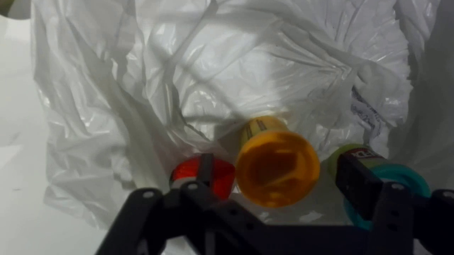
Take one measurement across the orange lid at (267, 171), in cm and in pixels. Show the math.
True span ≈ 5.0 cm
Edges: (247, 198), (296, 133)
Span in pixels = √((296 − 247)² + (198 − 133)²) = 81 px
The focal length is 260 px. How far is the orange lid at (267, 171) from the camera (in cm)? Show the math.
Distance = focal length × true span / span in pixels = 260 × 5.0 / 81 = 16.0 cm
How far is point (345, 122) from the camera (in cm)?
19.8
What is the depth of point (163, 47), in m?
0.161
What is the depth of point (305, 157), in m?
0.154
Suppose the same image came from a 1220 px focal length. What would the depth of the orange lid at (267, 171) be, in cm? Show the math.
Distance = focal length × true span / span in pixels = 1220 × 5.0 / 81 = 75.3 cm
